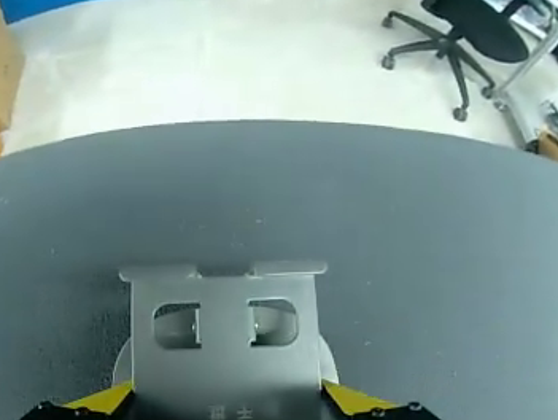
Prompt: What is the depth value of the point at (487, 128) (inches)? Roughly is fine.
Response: 54 in

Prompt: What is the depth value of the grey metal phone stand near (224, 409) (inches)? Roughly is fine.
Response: 3 in

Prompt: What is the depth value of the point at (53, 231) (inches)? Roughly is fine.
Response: 6 in

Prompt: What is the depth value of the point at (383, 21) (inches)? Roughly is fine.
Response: 60 in

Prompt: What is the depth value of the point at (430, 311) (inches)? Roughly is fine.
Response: 7 in

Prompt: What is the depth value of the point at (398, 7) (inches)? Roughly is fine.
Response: 66 in

